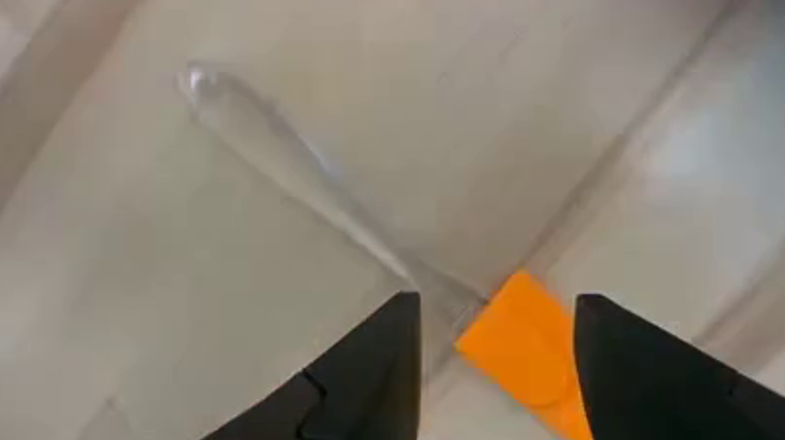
How far must I translate sideways so my jaws align with the orange handle at (532, 355)? Give it in centimetres.
right by 1.8 cm
how far ahead along the gripper direction is the orange handle at (532, 355)
Give it in centimetres.
7.1 cm
As seen by the hand camera, should the hand move up or down to line up on the orange handle at (532, 355)?
down
